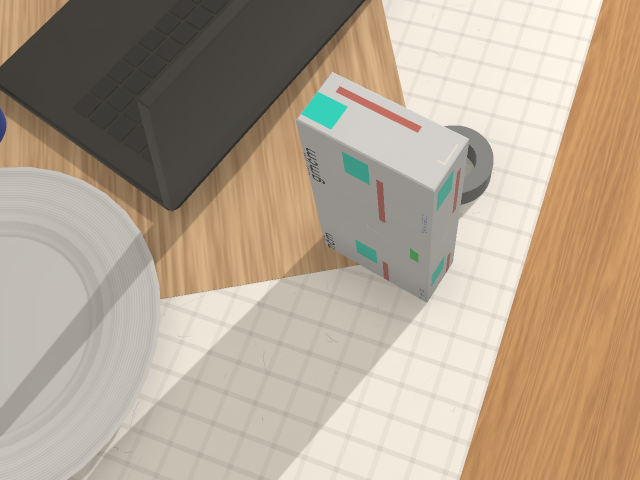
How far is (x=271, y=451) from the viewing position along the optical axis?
1.708 feet

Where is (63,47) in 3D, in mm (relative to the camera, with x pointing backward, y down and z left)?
(-658, -158, 211)

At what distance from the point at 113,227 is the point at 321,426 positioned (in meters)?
0.210

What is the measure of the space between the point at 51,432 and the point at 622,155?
1072mm

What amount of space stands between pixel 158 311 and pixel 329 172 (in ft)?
0.575

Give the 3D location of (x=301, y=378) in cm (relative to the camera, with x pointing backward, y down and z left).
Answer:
(-53.8, 9.3, 1.2)

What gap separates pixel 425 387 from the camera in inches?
20.76

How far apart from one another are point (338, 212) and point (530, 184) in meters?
0.162

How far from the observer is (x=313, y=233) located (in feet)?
1.904

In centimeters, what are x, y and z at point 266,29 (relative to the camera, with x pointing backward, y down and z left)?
(-48.7, -12.8, 3.3)

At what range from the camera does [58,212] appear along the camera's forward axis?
0.597 meters

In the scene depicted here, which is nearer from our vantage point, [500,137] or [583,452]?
[500,137]

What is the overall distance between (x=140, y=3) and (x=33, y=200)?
0.631 ft

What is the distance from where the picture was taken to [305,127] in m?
0.424

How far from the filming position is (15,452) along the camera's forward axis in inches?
20.75

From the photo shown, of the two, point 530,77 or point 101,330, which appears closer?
point 101,330

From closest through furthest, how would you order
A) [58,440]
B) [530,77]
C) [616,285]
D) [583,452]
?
[58,440] → [530,77] → [583,452] → [616,285]

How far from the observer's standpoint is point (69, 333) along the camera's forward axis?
564 mm

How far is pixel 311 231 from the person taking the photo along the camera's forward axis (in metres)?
0.581

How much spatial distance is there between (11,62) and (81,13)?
0.071 meters

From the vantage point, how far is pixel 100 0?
67.5cm

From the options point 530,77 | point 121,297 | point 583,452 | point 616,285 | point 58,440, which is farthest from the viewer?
point 616,285

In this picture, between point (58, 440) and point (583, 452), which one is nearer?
point (58, 440)
